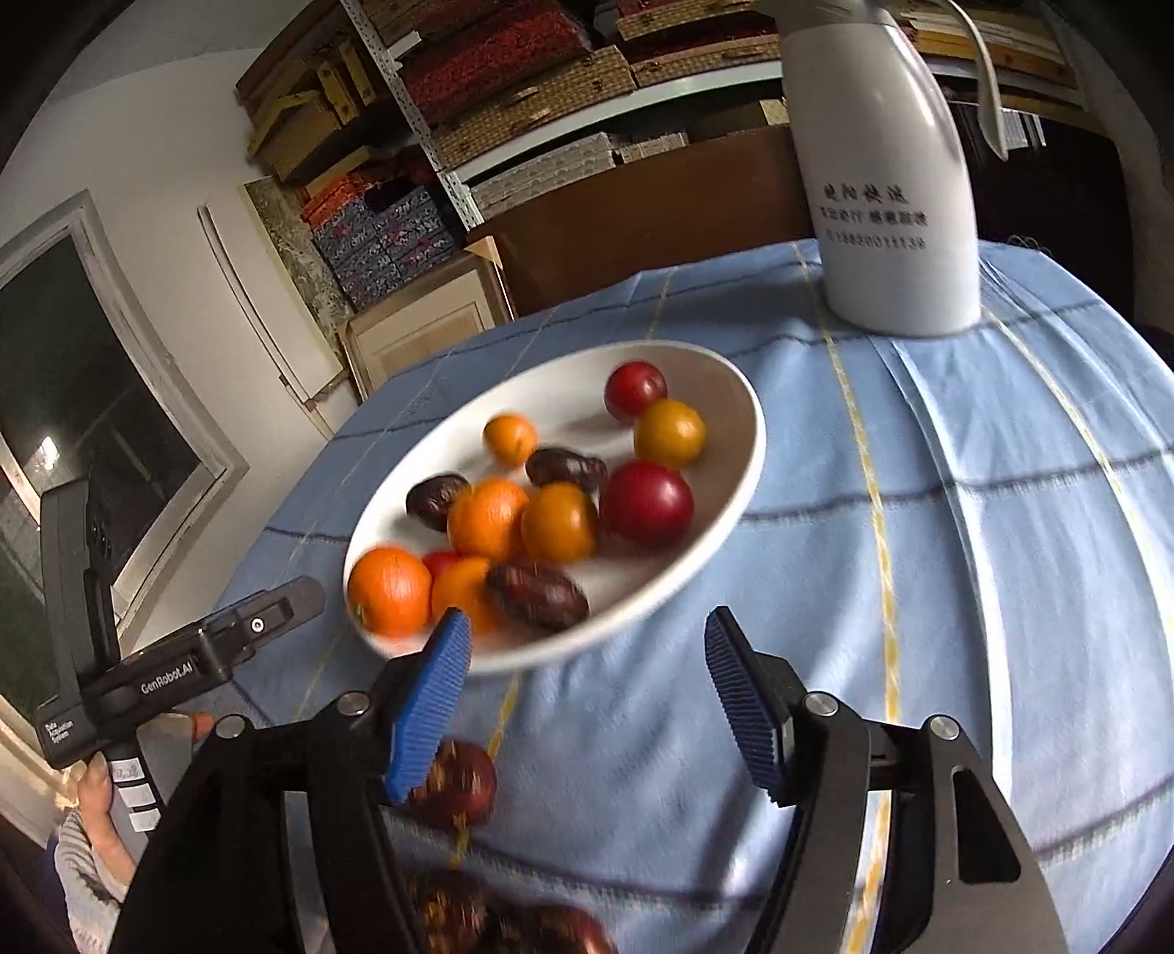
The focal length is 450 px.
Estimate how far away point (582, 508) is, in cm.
20.0
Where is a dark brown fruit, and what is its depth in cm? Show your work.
Position in the image: (536, 594)
Edges: (526, 622), (549, 566)
Size in the image = √((549 - 526)² + (622 - 566)²) = 61 px
Actual size ≈ 2.3 cm
Depth = focal length × actual size / size in the image = 450 × 2.3 / 61 = 17.0 cm
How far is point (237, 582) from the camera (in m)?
0.390
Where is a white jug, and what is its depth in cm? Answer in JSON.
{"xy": [886, 282], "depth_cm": 23.8}
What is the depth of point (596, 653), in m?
0.186
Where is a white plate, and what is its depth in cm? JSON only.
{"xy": [625, 581], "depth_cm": 19.7}
